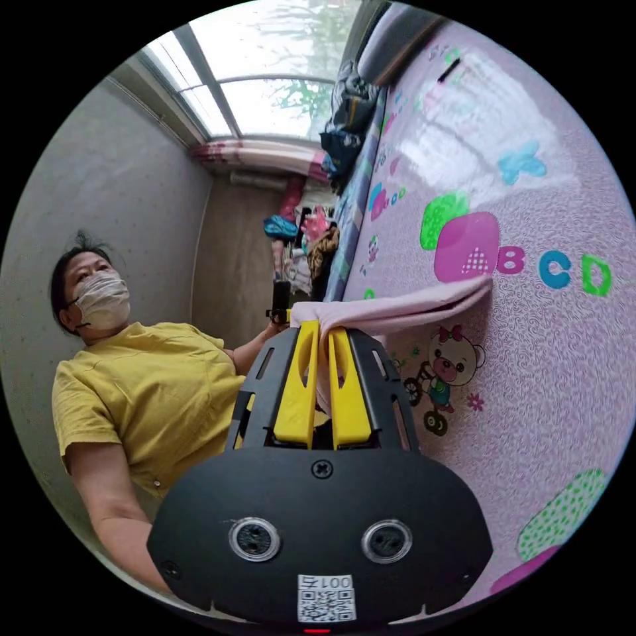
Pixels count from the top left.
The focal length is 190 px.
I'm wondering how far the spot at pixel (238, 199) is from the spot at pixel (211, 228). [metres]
The distance from the spot at pixel (211, 228) to the spot at pixel (238, 199) is 0.72 m.
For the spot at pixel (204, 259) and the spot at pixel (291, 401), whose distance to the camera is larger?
Of the spot at pixel (204, 259) and the spot at pixel (291, 401), the more remote from the camera is the spot at pixel (204, 259).
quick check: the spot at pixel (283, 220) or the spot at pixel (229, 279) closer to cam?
Out of the spot at pixel (283, 220) and the spot at pixel (229, 279), closest to the camera is the spot at pixel (283, 220).
